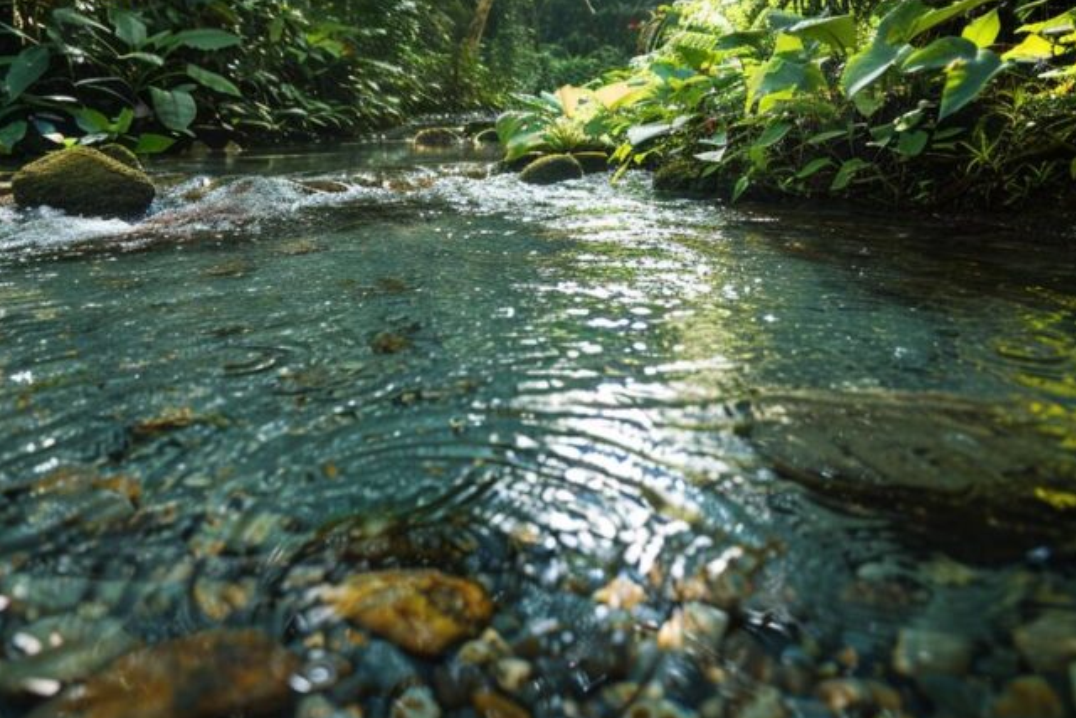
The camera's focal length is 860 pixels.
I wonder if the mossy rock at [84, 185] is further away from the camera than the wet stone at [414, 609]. Yep
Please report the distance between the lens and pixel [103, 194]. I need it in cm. 235.7 cm
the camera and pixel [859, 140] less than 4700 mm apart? Yep
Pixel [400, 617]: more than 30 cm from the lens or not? Yep
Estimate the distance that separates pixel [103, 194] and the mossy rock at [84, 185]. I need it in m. 0.056 m
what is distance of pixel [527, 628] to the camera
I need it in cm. 75.0 cm
